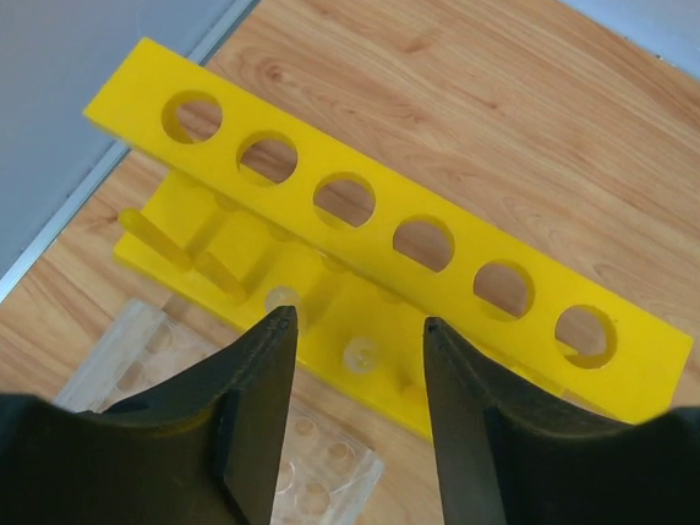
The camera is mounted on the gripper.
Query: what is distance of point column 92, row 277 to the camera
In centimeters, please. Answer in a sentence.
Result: The camera sees point column 92, row 277 at a depth of 24.9 centimeters.
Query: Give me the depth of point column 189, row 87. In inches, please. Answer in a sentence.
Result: Point column 189, row 87 appears at a camera distance of 6.9 inches.
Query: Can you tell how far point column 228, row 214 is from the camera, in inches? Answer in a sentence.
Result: Point column 228, row 214 lies at roughly 9.8 inches from the camera.
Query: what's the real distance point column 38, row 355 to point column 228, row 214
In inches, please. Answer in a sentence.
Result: The actual distance between point column 38, row 355 and point column 228, row 214 is close to 4.6 inches.
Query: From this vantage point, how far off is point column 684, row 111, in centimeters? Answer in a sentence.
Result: Point column 684, row 111 appears at a camera distance of 29.2 centimeters.
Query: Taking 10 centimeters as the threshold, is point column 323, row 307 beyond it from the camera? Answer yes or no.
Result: yes
